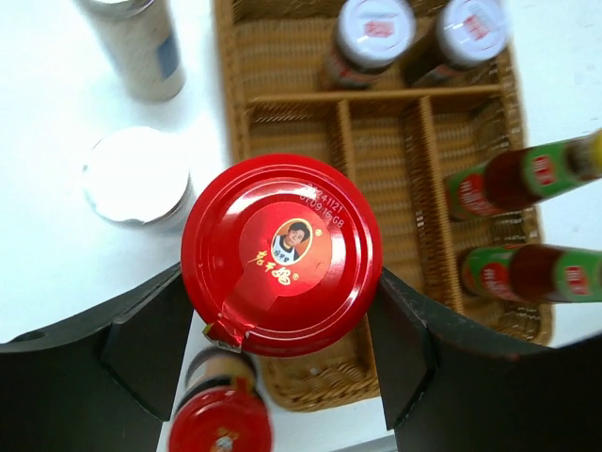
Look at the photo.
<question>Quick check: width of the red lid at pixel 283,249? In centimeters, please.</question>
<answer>7 cm</answer>
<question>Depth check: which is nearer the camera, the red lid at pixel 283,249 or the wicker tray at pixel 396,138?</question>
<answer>the red lid</answer>
